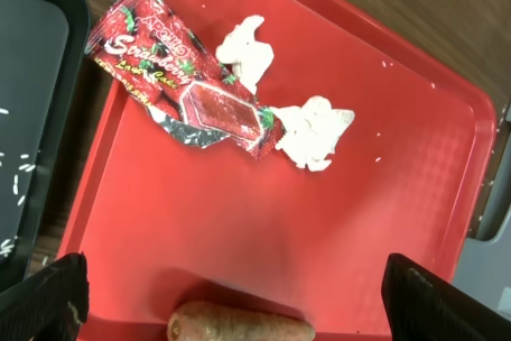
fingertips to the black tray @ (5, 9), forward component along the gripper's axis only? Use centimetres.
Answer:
Still 14.7 centimetres.
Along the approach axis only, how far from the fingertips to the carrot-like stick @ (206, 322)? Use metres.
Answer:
I'd say 0.102 metres.
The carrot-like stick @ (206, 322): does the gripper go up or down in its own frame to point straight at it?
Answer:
Shift down.
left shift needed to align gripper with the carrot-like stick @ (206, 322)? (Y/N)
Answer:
Y.
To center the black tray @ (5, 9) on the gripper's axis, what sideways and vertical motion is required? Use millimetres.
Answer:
Move 133 millimetres left and 51 millimetres up.
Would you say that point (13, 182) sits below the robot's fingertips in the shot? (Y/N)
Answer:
N.
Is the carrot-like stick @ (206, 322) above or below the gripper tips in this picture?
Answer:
In the picture, the carrot-like stick @ (206, 322) is below the gripper tips.
